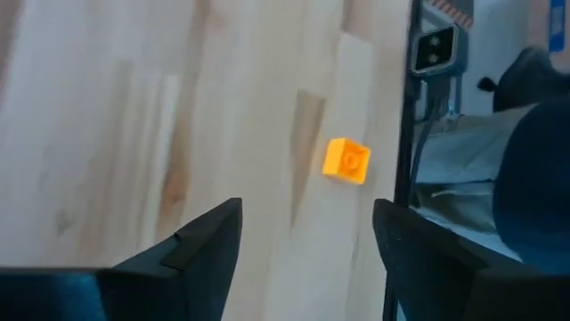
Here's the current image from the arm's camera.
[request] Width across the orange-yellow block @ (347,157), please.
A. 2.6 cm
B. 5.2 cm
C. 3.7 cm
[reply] C
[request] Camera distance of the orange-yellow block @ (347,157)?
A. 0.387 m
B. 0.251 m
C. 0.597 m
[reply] B
